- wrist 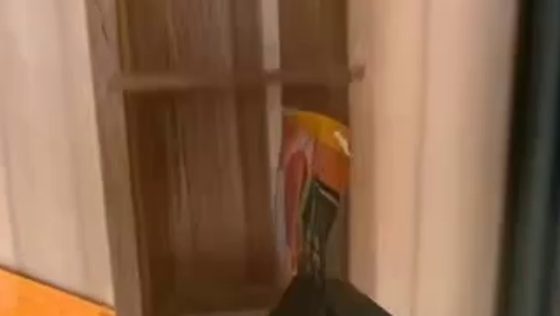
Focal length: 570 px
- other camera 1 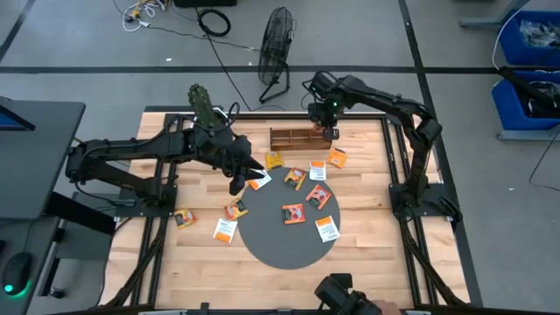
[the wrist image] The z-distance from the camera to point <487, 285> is twenty-two centimetres.
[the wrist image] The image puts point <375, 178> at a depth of twenty-one centimetres.
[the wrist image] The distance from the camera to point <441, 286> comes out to twenty-two centimetres.
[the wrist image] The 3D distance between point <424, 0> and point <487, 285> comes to eleven centimetres.
